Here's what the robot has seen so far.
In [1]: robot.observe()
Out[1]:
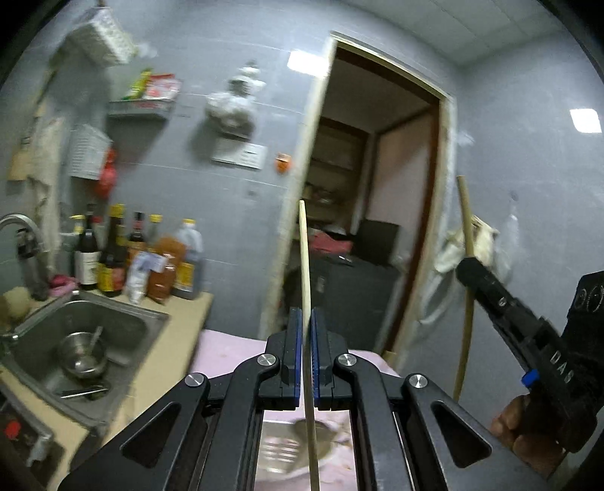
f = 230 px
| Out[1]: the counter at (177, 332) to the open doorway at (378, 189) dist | 71.7 inches. |
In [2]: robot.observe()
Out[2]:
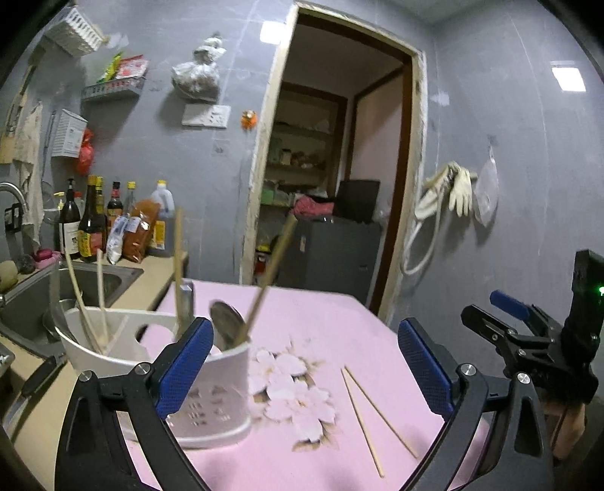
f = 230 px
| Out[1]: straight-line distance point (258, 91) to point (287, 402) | 35.4 inches. |
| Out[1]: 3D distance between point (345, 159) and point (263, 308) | 70.1 inches. |
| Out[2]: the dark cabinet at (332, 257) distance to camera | 52.6 inches. |
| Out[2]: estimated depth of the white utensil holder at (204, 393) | 5.6 inches. |
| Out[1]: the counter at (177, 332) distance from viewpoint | 18.6 inches. |
